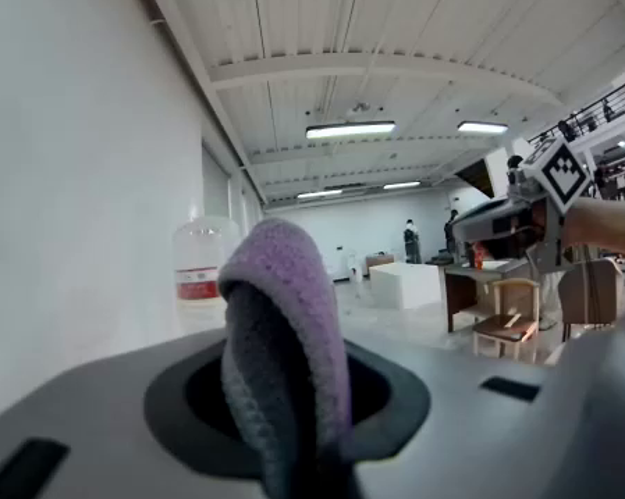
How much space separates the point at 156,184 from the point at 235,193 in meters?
2.313

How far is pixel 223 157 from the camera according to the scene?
2515 mm

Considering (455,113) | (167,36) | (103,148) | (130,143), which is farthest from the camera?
(455,113)

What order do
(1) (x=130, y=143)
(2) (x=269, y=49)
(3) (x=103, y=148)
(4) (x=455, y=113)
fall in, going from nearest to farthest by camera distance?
(3) (x=103, y=148), (1) (x=130, y=143), (2) (x=269, y=49), (4) (x=455, y=113)

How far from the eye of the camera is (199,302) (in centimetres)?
60.0

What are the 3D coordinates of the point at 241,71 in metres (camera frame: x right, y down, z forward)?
(-0.576, -1.509, 1.323)

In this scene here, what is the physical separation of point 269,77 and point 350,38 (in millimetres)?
807

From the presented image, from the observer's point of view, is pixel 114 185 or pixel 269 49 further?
pixel 269 49

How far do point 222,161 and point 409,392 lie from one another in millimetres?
3114

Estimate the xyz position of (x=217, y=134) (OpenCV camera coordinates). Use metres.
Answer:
(-1.110, -1.358, 2.074)

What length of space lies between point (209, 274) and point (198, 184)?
4.050 ft

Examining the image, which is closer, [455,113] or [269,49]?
[269,49]

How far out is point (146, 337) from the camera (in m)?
0.732

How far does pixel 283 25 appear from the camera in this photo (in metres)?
1.054

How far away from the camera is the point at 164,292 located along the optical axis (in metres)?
0.925

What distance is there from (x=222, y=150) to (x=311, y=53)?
1615mm

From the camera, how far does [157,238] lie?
35.83 inches

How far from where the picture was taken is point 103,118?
0.484m

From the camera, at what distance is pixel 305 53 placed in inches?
54.41

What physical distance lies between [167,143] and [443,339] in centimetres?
297.1

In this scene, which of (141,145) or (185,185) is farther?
(185,185)

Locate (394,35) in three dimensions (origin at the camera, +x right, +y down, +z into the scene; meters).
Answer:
(0.807, -1.846, 1.242)

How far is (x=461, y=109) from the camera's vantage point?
247.2 centimetres
